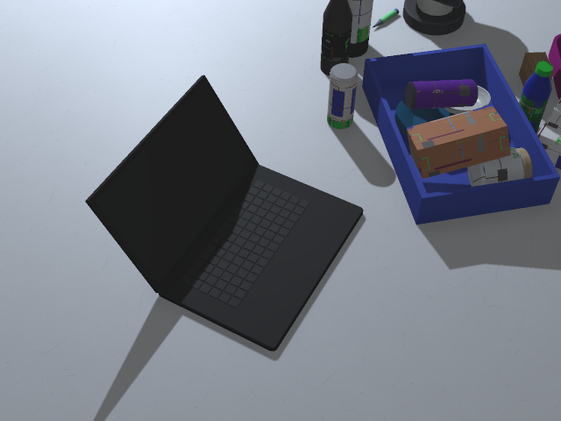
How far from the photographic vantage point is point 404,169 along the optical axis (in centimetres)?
150.7

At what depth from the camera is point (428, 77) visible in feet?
5.672

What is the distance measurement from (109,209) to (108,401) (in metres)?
0.300

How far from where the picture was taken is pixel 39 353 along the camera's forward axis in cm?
131.5

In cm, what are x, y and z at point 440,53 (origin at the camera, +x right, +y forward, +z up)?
(33.1, 168.2, 32.5)

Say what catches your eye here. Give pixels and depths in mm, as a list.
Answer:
- laptop [221, 222]: 1473 mm
- box [458, 141]: 1440 mm

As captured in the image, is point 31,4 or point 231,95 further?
point 31,4

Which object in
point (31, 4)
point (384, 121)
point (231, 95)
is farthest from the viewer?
point (31, 4)

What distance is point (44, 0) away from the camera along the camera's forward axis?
190.6 centimetres

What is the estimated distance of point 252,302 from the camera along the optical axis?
136.5cm

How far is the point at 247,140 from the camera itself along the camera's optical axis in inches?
63.78

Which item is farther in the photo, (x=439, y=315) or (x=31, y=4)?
(x=31, y=4)

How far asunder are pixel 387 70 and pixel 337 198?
1.125 feet

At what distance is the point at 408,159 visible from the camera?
148.8cm

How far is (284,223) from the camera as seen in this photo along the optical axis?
147.2cm

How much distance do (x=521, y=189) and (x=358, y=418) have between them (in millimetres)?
525

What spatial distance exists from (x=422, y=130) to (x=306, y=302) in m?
0.390

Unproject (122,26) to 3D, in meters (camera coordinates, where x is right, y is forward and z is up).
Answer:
(-0.359, 1.846, 0.417)
